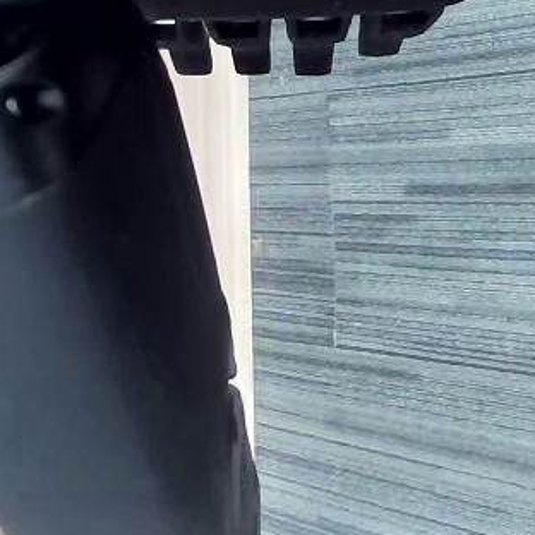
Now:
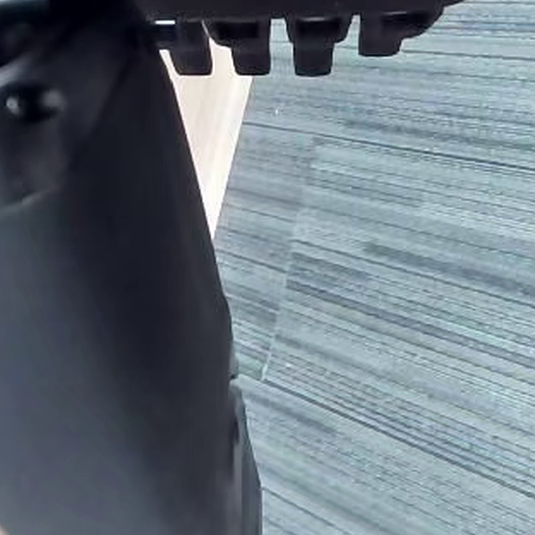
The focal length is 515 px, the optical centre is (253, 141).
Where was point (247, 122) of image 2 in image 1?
[257, 98]
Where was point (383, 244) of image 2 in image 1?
[422, 182]
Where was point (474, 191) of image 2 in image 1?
[502, 105]
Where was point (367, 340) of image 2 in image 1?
[431, 280]
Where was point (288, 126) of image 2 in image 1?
[299, 90]
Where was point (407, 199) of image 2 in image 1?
[435, 132]
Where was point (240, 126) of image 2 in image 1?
[250, 103]
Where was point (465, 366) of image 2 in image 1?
out of view
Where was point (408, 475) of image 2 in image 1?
[505, 400]
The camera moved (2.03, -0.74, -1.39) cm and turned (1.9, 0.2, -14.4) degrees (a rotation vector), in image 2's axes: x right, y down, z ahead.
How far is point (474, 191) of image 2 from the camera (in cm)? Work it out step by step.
In image 1: (502, 105)
Lens distortion: small
Without the rotation = (502, 105) rotated by (-1.9, -0.2, 14.4) degrees = (499, 185)
Disparity in x = 499 − 474 = 25 px
Pixels from centre = 499 − 253 = 246 px
Depth = (focal length × move right − pixels from centre × move ahead) ÷ disparity = (515 × 2.03 − 246 × (-1.39)) ÷ 25 = (1045.45 − (-341.94)) ÷ 25 = 1387.39 ÷ 25 = 55.5 cm
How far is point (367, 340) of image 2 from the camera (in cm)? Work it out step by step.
In image 1: (431, 280)
Lens distortion: small
Without the rotation = (431, 280) rotated by (-1.9, -0.2, 14.4) degrees = (388, 338)
Disparity in x = 388 − 367 = 21 px
Pixels from centre = 388 − 253 = 135 px
Depth = (focal length × move right − pixels from centre × move ahead) ÷ disparity = (515 × 2.03 − 135 × (-1.39)) ÷ 21 = (1045.45 − (-187.65)) ÷ 21 = 1233.1 ÷ 21 = 58.7 cm
